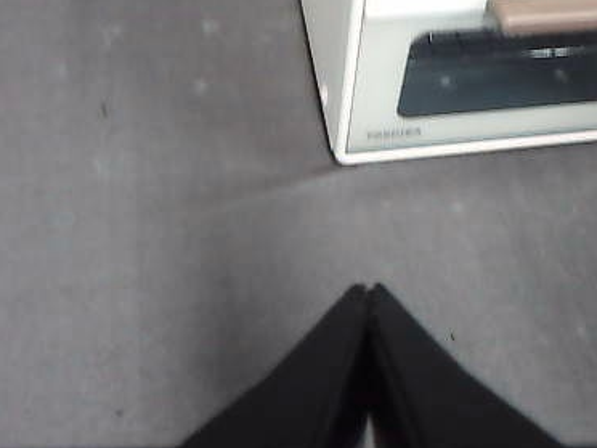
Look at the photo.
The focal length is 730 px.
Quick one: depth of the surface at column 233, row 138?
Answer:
about 58.0 cm
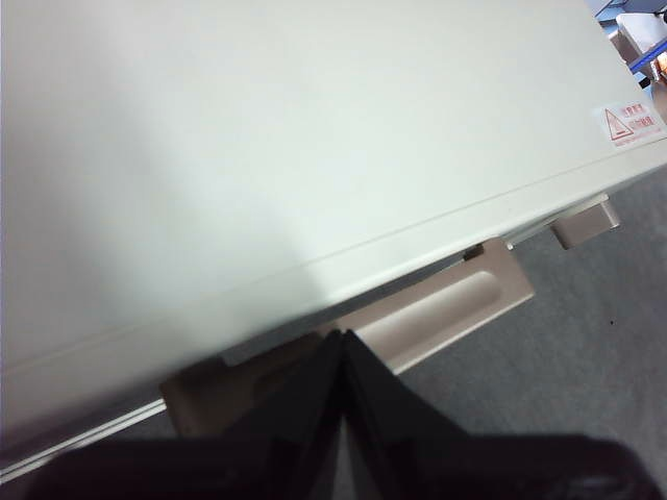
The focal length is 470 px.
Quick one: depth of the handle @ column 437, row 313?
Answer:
about 16.9 cm
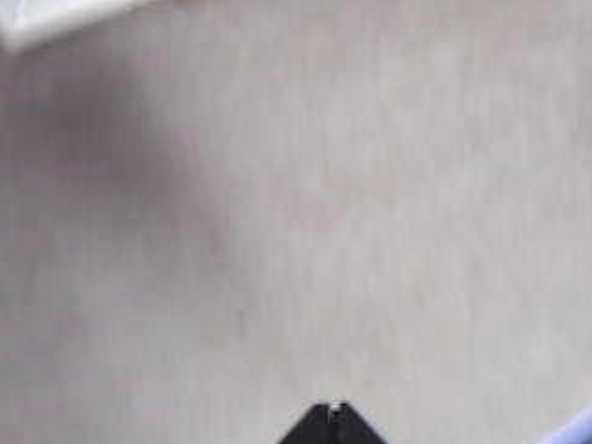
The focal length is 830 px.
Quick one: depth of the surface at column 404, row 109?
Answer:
about 37.8 cm
